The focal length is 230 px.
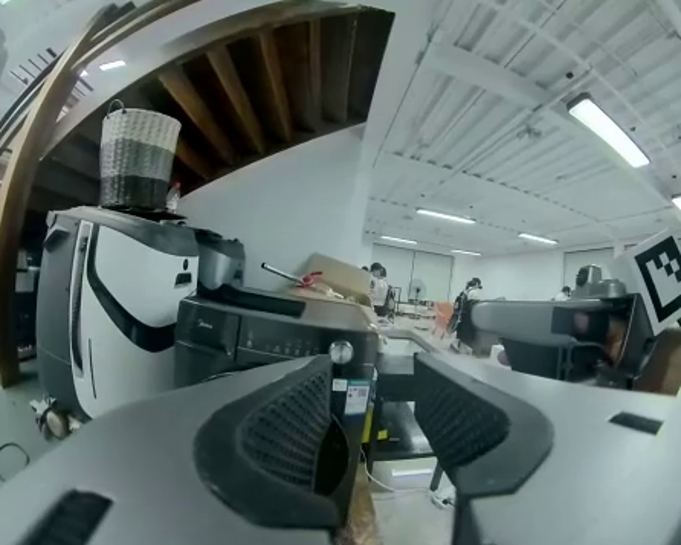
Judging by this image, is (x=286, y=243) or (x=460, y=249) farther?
(x=460, y=249)

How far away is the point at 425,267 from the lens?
210.80 inches

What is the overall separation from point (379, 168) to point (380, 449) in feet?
10.55

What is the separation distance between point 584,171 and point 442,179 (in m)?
1.98

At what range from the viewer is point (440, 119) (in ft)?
6.01

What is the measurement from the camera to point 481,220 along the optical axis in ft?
14.05

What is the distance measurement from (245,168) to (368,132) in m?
1.22

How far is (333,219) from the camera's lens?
210.7cm

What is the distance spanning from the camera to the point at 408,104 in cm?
174.7

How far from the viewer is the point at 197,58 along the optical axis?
0.82 meters

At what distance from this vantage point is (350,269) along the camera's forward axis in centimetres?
209.5

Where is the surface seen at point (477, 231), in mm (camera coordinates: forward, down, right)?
(4616, -885, 3094)

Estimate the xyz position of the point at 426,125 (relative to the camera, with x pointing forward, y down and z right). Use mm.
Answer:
(1986, -1519, 874)

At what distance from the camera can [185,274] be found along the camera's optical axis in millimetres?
978

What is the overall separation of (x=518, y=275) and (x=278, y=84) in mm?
6543

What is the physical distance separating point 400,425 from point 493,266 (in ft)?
17.88

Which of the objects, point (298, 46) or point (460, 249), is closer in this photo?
point (298, 46)

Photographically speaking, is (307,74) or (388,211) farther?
(388,211)

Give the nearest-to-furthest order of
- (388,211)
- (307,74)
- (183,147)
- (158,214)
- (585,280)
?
1. (585,280)
2. (158,214)
3. (307,74)
4. (183,147)
5. (388,211)

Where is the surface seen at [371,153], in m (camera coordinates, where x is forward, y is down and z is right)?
(2.297, -1.305, 0.323)

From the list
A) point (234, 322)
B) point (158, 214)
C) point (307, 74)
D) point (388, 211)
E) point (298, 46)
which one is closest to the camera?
point (234, 322)

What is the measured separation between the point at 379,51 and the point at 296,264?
73.27 inches

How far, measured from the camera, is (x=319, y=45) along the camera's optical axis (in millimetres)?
1055
